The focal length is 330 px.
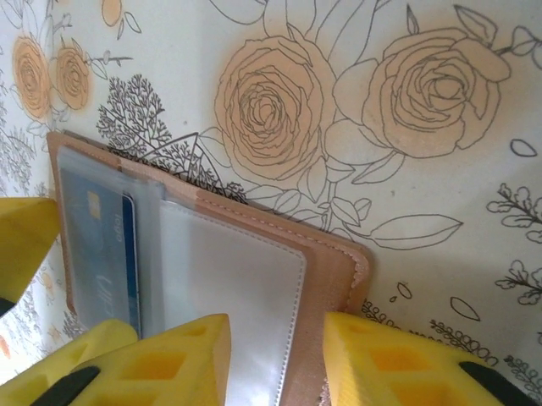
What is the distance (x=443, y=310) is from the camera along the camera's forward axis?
77mm

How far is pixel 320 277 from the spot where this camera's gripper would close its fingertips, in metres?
0.019

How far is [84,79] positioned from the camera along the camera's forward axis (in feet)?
0.458

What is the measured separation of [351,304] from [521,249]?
0.137ft

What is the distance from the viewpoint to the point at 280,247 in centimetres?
9.9

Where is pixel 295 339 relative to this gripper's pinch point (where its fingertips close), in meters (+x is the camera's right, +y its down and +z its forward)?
(0.006, 0.008, 0.011)

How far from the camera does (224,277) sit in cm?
11.5

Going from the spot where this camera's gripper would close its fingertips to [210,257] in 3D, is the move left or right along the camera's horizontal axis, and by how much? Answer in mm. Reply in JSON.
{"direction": "left", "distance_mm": 23}

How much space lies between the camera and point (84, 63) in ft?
0.448

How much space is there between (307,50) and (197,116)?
0.043m

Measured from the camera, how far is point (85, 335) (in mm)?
104

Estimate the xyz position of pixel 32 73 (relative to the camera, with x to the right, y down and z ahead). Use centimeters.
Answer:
(-12.1, -6.5, 16.4)

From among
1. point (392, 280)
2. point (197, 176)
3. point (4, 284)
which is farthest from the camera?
point (4, 284)

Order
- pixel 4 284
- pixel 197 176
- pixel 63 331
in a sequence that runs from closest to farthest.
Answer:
pixel 197 176, pixel 4 284, pixel 63 331

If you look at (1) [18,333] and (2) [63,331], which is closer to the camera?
(2) [63,331]

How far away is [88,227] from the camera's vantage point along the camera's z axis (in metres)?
0.158

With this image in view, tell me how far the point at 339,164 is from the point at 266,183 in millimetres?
24

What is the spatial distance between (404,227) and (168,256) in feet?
0.298

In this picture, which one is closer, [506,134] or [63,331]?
[506,134]

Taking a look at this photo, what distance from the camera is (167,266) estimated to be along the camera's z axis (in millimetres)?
132

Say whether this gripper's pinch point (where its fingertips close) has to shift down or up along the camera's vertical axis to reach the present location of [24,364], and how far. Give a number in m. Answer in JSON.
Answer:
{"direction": "down", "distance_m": 0.115}

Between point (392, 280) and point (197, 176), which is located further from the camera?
point (197, 176)

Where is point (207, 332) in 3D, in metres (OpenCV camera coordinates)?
(-0.016, 0.031, 0.078)

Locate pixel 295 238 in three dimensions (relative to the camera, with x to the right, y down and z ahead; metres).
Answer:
(0.006, 0.010, 0.095)

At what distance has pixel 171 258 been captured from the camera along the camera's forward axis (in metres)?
0.130

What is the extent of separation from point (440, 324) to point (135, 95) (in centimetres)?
12.4

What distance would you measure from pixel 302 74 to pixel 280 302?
0.220 ft
